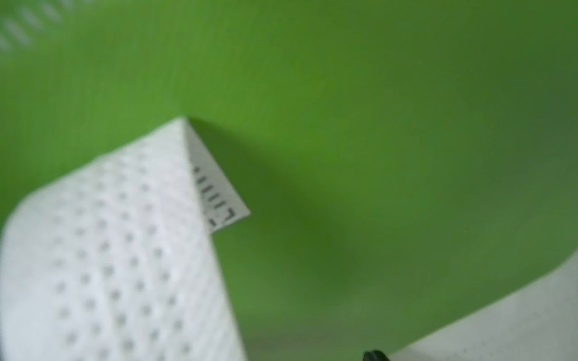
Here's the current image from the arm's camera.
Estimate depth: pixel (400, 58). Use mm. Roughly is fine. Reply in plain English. Looking through the camera, pixel (400, 58) is about 50 millimetres away.
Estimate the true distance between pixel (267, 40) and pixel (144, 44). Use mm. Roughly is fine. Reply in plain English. Pixel (144, 44) lies at a distance from pixel (267, 40) of about 17 millimetres.
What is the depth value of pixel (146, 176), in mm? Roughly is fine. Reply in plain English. The camera is separated from pixel (146, 176) by 48 millimetres.
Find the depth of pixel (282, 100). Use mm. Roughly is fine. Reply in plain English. The picture puts pixel (282, 100) at a depth of 50 millimetres.
